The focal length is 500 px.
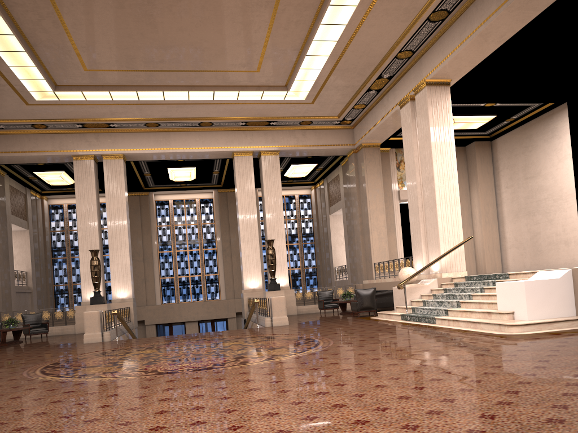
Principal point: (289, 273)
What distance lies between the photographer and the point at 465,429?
317 cm

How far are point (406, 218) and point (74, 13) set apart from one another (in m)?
20.6

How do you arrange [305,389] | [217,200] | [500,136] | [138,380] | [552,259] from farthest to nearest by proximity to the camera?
[217,200], [500,136], [552,259], [138,380], [305,389]

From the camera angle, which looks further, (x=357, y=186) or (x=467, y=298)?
(x=357, y=186)

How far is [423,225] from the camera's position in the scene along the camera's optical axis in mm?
14402

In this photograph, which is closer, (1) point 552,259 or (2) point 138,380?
(2) point 138,380

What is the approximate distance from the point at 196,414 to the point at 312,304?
858 inches

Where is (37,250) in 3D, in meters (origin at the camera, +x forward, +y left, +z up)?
(22.83, 11.55, 1.05)

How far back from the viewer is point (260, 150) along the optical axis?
18957 mm

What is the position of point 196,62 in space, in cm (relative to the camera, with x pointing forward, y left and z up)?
(1378, 257, 584)

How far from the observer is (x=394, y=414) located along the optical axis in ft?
12.1

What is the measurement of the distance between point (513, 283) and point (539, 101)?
10.1 meters

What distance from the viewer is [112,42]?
40.6 ft

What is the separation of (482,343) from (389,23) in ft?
29.0

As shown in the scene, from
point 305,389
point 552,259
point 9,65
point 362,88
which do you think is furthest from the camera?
point 552,259

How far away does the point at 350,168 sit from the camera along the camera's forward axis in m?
20.3

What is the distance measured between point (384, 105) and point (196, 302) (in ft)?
43.6

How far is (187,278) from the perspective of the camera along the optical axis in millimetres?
25592

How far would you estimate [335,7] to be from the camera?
11.3 metres

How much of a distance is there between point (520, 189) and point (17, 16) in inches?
660

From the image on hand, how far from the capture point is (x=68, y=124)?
676 inches

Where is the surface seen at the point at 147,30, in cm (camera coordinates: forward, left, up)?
(1192, 340, 584)

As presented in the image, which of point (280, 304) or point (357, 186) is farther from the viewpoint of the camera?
point (357, 186)
